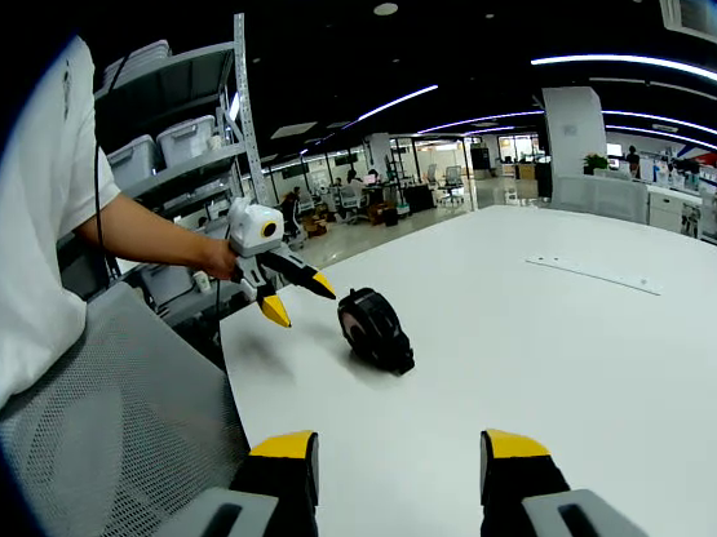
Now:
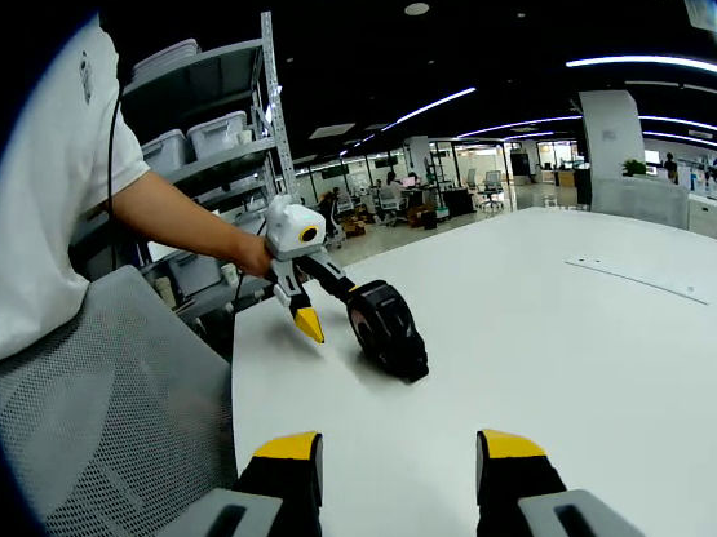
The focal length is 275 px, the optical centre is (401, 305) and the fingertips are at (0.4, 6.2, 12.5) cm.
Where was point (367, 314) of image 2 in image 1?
[360, 318]
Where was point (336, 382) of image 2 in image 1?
[332, 380]
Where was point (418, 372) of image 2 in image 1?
[406, 365]
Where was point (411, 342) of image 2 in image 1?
[398, 340]
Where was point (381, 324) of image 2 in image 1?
[373, 327]
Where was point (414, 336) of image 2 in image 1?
[400, 335]
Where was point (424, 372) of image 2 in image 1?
[411, 365]
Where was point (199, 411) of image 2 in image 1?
[204, 420]
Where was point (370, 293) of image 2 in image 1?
[361, 301]
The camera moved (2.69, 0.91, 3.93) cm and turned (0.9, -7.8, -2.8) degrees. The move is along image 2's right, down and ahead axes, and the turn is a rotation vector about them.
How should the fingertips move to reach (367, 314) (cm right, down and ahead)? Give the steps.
Match in image 1: (360, 318)
Lens distortion: small
Corrected for the turn = (360, 318) rotated by (-0.9, 7.8, 2.8) degrees = (397, 321)
Parallax in x = 397 - 367 = 30 px
Pixels from centre = 397 - 401 = -4 px
Depth = (focal length * move right - pixels from centre * move ahead) / parallax = (275 * 2.69 - (-4) * 3.93) / 30 = (739.75 - (-15.72)) / 30 = 755.47 / 30 = 25.2 cm
Right of the camera = (x - centre x) * depth / focal length = (367 - 401) * 25.2 / 275 = -3.1 cm
Down from the camera = (y - centre y) * depth / focal length = (314 - 305) * 25.2 / 275 = 0.8 cm
Offset = (right, down, depth) - fingertips = (-3.1, 0.8, 25.2) - (0.4, 6.2, 12.5) = (-3.5, -5.4, 12.7) cm
Between the fingers? no
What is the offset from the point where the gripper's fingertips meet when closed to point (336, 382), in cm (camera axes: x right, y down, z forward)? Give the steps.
Match in image 1: (332, 380)
Lens distortion: small
Corrected for the turn = (332, 380) rotated by (-0.9, 7.8, 2.8) degrees = (367, 380)
Parallax in x = 367 - 336 = 31 px
Pixels from centre = 367 - 401 = -34 px
Depth = (focal length * move right - pixels from centre * move ahead) / parallax = (275 * 2.69 - (-34) * 3.93) / 31 = (739.75 - (-133.62)) / 31 = 873.37 / 31 = 28.2 cm
Right of the camera: about -7.0 cm
Down from the camera: about 8.4 cm
Offset = (right, down, depth) - fingertips = (-7.0, 8.4, 28.2) - (0.4, 6.2, 12.5) = (-7.4, 2.2, 15.7) cm
Between the fingers? no
